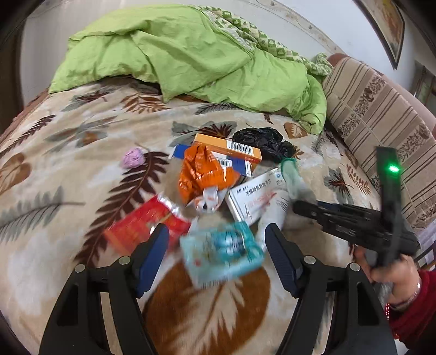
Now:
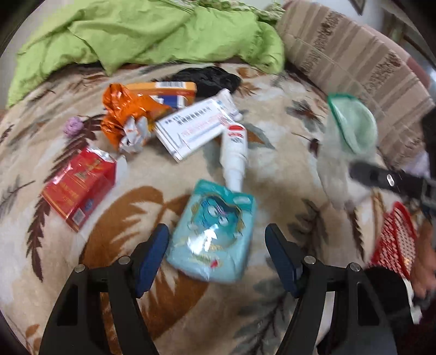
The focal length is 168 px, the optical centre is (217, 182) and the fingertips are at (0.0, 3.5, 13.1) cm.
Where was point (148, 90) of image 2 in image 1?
[219, 148]
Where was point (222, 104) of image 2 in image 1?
[280, 177]
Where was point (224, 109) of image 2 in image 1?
[281, 183]
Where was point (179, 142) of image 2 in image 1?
[245, 213]
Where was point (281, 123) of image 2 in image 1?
[320, 197]
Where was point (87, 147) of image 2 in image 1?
[156, 195]
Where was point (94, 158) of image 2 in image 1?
[165, 211]
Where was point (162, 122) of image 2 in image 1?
[234, 190]
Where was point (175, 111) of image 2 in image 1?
[244, 180]
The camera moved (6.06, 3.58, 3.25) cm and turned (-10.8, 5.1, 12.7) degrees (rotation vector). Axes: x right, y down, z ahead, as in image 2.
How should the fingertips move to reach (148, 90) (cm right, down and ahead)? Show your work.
Same point in image 1: (219, 148)
Lens distortion: too large to triangulate
Depth ~ 18.8 cm
Right of the camera ~ -9.3 cm
Down from the camera ~ -12.3 cm
From the fingertips = (right, down, depth) - fingertips = (-9.3, -12.3, 18.8) - (0.0, 3.5, 13.1) = (-9.3, -15.8, 5.7) cm
If I closed now, would that point be between the fingertips? no
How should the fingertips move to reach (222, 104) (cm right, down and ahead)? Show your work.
Same point in image 1: (280, 177)
Lens distortion: too large to triangulate
Depth ~ 22.0 cm
Right of the camera ~ 0.7 cm
Down from the camera ~ -11.0 cm
From the fingertips = (right, down, depth) - fingertips = (0.7, -11.0, 22.0) - (0.0, 3.5, 13.1) = (0.7, -14.5, 8.9) cm
If I closed now, would that point be between the fingertips? no
